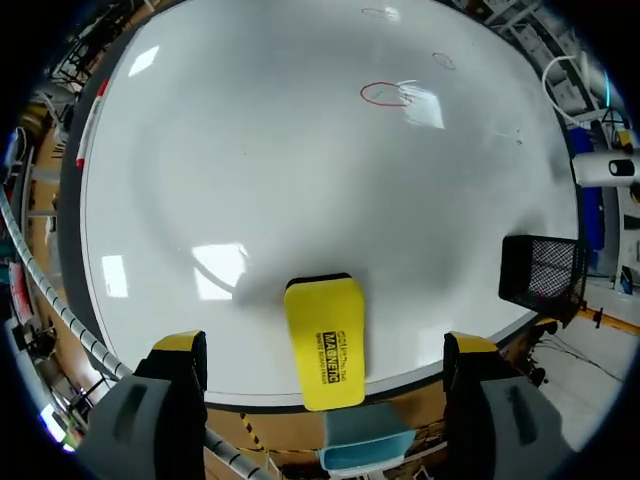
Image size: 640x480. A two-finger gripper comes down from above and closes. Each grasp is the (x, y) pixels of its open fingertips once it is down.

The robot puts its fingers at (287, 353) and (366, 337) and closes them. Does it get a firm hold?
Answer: Yes

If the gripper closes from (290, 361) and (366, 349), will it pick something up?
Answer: Yes

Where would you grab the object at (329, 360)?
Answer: [[280, 347], [371, 336]]

